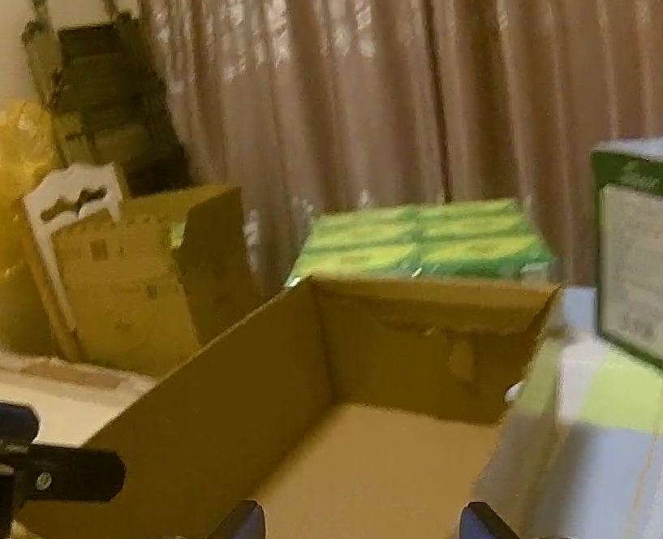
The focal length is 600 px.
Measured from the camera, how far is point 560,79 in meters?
1.419

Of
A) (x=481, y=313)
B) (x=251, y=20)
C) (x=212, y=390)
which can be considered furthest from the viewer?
(x=251, y=20)

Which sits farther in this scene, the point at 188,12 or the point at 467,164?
the point at 188,12

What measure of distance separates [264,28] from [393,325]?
1464mm

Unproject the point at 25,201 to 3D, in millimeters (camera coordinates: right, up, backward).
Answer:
(-748, 190, -1357)

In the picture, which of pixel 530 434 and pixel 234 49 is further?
pixel 234 49

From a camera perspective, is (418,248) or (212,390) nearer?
(212,390)

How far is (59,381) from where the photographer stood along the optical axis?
134.7 centimetres

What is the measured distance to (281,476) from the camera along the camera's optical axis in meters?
0.463

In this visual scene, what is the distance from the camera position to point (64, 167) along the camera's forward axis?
5.190ft

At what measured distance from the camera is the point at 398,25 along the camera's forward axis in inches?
60.85

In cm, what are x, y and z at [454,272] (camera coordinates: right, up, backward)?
(11.7, -0.1, -57.9)

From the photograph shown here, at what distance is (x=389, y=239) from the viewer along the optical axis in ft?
2.220

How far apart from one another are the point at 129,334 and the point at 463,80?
38.97 inches

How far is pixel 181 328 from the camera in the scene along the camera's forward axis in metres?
1.258

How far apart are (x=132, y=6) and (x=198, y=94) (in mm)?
442

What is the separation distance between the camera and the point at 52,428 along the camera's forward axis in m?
1.148

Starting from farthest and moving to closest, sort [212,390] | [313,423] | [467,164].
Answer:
[467,164] → [313,423] → [212,390]

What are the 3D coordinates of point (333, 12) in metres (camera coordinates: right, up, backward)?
(-0.003, 0.727, -1.605)

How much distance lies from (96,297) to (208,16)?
998 millimetres

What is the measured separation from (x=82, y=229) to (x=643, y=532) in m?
1.280

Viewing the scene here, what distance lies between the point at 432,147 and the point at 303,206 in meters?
0.473

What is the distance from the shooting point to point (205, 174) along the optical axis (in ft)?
6.720
